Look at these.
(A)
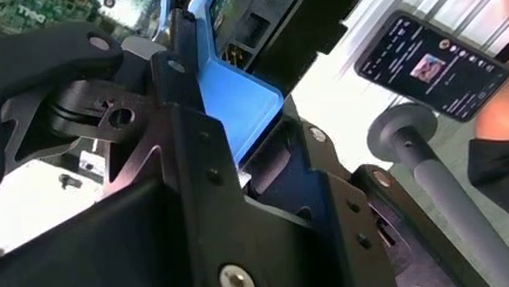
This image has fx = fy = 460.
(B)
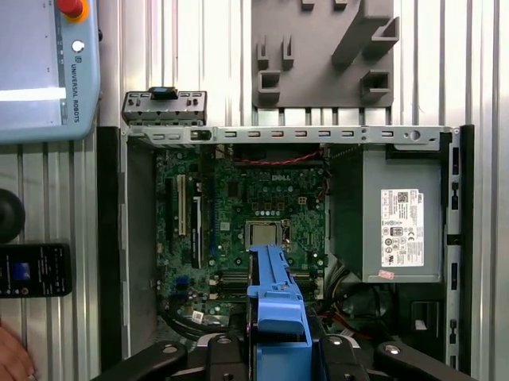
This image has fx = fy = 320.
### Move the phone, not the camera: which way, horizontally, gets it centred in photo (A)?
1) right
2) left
2

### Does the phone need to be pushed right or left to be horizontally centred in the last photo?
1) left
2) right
2

